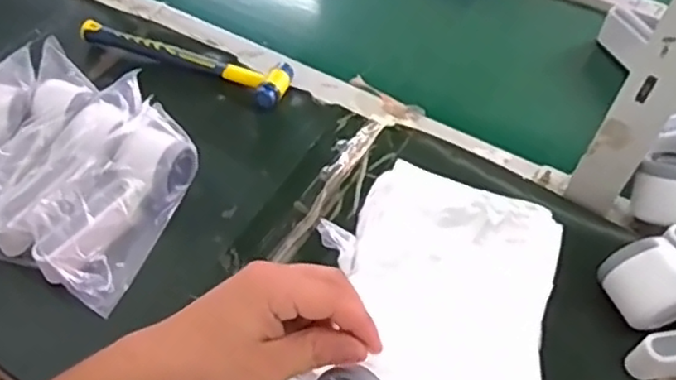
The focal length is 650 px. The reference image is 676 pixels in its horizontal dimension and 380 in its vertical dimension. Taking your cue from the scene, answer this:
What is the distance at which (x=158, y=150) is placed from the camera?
557 millimetres

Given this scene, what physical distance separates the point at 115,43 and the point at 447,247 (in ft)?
1.47

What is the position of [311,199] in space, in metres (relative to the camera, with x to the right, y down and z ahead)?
(-0.026, 0.009, 0.607)

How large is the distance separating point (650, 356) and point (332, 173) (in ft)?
0.98

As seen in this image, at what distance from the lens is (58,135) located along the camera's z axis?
56.7 cm

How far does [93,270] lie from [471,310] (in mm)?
308

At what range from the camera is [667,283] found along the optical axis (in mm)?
513

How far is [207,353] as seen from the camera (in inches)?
13.23

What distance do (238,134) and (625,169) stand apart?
0.35m

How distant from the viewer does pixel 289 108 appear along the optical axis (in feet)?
2.28

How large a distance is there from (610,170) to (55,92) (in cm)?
49.7

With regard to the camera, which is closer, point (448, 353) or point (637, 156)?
point (448, 353)

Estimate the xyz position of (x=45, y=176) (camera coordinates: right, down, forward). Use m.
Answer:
(-0.251, -0.012, 0.533)

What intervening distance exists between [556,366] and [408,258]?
144mm

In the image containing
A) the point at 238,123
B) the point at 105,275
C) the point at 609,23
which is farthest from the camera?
the point at 609,23

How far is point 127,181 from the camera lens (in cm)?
54.5

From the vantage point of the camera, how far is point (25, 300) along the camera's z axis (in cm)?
52.5

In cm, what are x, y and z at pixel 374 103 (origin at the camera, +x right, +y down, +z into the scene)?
(3.6, -9.0, 70.4)

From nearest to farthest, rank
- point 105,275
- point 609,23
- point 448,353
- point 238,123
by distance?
1. point 448,353
2. point 105,275
3. point 238,123
4. point 609,23

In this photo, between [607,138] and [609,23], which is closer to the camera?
[607,138]

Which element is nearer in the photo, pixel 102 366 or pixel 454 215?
pixel 102 366

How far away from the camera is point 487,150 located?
665 mm

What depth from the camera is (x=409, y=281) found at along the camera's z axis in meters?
0.50
